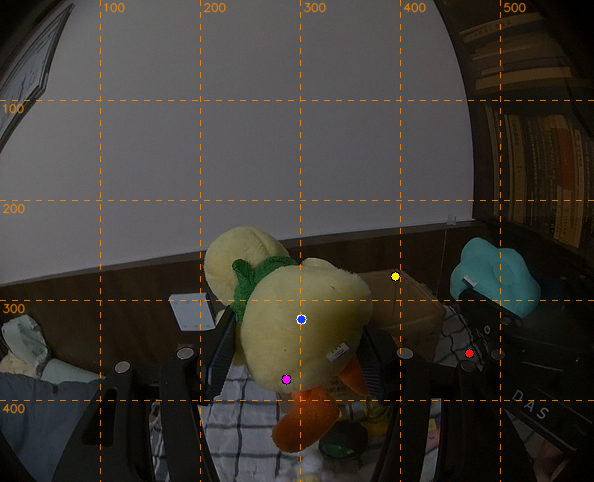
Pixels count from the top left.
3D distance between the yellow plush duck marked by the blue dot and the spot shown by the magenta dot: 2.7 cm
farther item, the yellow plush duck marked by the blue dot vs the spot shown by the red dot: the spot shown by the red dot
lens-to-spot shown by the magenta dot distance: 8.5 cm
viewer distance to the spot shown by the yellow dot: 37.5 cm
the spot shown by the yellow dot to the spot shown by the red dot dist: 22.7 cm
